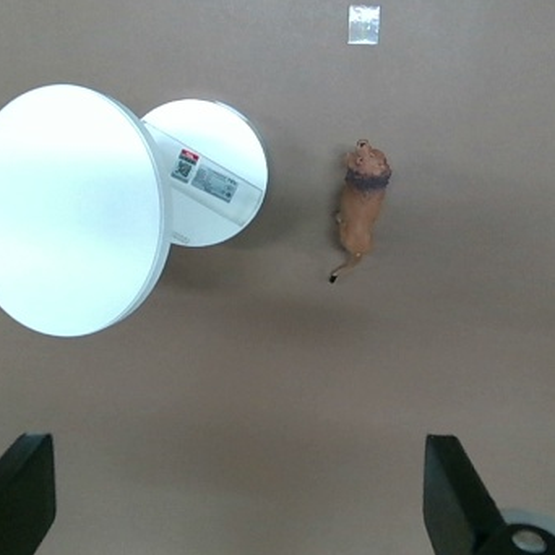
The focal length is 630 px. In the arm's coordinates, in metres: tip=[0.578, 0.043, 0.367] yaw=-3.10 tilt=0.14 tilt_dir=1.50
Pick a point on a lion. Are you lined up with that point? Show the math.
Lion: at (362, 206)
Where the gripper would land: (275, 185)
Offset right in the image ≈ 0.067 m
Offset up in the image ≈ -0.007 m
Image right, in the arm's axes = (cos(yaw), sin(yaw)) = (cos(-3.10), sin(-3.10)) = (-0.999, -0.042)
Image up, in the arm's axes = (-sin(yaw), cos(yaw)) = (0.042, -0.999)
Move = offset right × image right + offset up × image up = 0.067 × (-0.999, -0.042) + (-0.007) × (0.042, -0.999) = (-0.067, 0.004) m
New position = tip + move = (0.578, 0.043) + (-0.067, 0.004) = (0.511, 0.047) m
Distance to move = √((-0.067)² + 0.004²) = 0.067 m
Lined up (within 0.02 m)? 0.067 ≥ 0.02, so no
